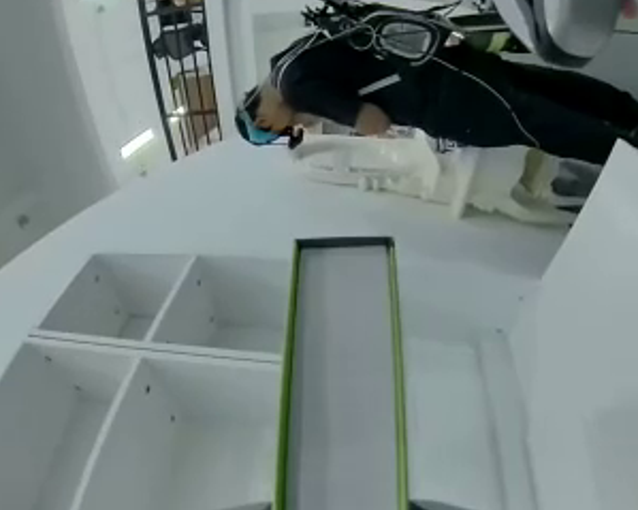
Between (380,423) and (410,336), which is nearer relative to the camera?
(380,423)

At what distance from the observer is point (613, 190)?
1.593 feet

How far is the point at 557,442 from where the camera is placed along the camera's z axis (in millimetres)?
471

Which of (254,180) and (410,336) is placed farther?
(254,180)

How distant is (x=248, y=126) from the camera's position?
119.4 centimetres

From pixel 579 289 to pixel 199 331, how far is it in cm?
85.9

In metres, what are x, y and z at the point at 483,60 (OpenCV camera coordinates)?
(0.534, -0.688, 1.002)

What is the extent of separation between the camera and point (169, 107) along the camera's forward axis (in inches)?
172.12

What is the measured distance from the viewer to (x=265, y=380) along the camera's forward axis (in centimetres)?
52.1

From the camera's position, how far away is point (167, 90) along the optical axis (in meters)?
4.241

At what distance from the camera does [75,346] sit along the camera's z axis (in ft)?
1.750

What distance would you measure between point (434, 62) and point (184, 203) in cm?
118.0

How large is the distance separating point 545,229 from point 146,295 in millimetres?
1651

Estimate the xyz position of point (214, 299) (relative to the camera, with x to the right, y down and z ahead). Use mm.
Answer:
(-275, 110, 826)

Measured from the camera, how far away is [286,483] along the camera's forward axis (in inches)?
2.95

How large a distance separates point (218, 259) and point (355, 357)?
27.36 inches

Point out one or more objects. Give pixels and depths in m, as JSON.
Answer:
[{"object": "green-edged covers", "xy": [340, 419], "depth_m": 0.085}]

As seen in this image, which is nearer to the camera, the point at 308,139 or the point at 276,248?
the point at 276,248
